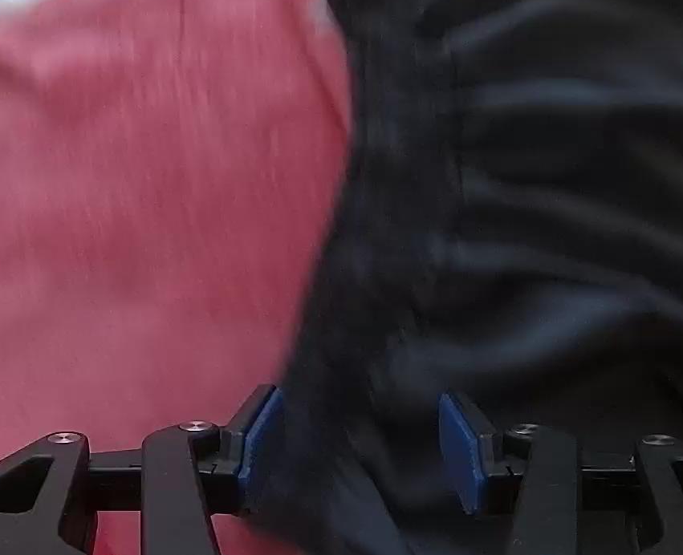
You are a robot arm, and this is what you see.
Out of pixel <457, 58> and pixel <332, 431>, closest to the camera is pixel <332, 431>.
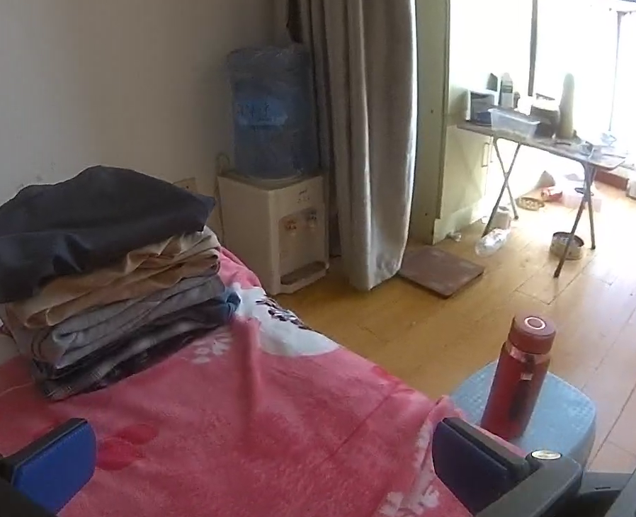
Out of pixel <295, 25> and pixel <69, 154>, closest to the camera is pixel <69, 154>.
